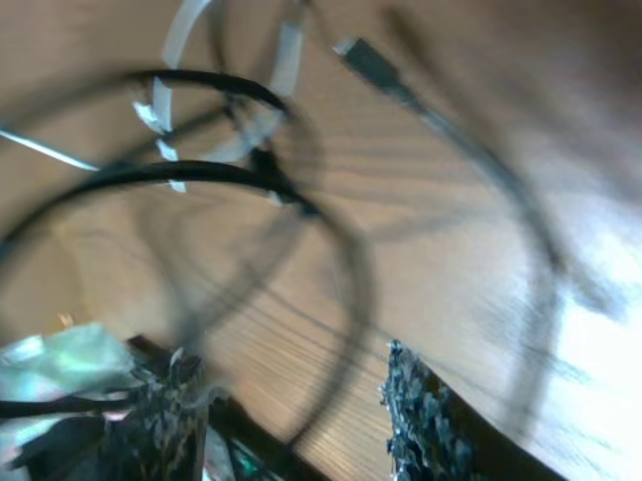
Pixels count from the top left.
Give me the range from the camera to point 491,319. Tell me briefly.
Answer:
It's 6.8 in away.
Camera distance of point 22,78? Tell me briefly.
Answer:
Somewhere near 28.2 in.
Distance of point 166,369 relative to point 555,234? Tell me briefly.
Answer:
Around 18.1 in.
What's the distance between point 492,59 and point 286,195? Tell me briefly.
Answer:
The distance is about 5.2 in.
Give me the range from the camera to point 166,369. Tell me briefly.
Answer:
I'd estimate 19.6 in.
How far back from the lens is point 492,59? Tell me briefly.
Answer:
Estimated at 5.7 in.
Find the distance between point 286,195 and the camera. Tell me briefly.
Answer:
9.7 in, roughly.
